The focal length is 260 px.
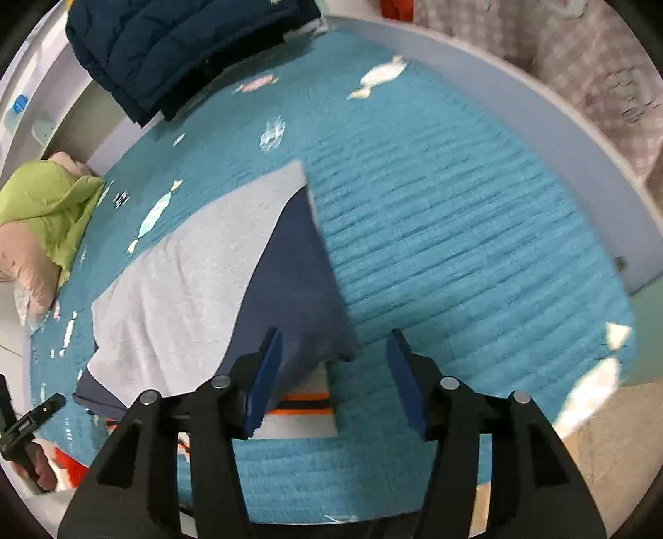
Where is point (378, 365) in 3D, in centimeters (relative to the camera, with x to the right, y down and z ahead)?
(3.7, 7.5, 19.1)

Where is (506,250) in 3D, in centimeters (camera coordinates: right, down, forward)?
(15.7, -1.8, 18.9)

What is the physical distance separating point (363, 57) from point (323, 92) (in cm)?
16.9

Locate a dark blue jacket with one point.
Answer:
(178, 49)

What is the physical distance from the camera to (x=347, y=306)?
22.0cm

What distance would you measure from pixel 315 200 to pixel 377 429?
237mm

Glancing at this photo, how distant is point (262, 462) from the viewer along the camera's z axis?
17.8 centimetres

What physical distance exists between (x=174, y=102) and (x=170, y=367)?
0.76 meters

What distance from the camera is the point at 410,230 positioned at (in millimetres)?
230

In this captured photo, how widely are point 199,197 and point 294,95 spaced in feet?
0.89

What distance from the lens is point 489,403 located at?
0.218 ft

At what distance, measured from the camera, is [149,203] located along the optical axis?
450mm

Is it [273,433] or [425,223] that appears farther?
[425,223]

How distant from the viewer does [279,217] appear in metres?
0.27

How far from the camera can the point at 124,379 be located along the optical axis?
0.25m

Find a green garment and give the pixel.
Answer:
(49, 194)

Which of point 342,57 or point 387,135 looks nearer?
point 387,135

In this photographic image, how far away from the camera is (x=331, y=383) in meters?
0.20

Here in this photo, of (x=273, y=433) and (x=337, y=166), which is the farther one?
(x=337, y=166)
